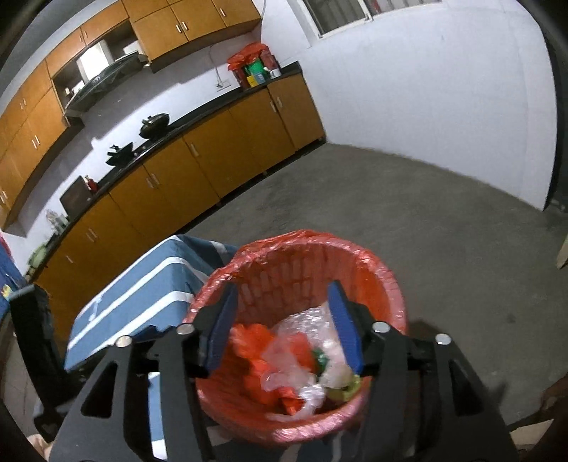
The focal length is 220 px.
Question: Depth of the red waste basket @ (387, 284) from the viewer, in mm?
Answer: It's 218 millimetres away.

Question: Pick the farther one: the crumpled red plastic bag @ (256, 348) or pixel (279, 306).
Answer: I think pixel (279, 306).

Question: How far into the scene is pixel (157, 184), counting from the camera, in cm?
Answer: I'd say 149 centimetres.

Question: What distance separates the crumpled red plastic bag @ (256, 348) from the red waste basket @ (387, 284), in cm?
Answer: Just about 21 centimetres.

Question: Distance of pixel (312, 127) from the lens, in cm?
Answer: The depth is 188 centimetres.

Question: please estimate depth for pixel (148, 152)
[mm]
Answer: It's about 1366 millimetres away.

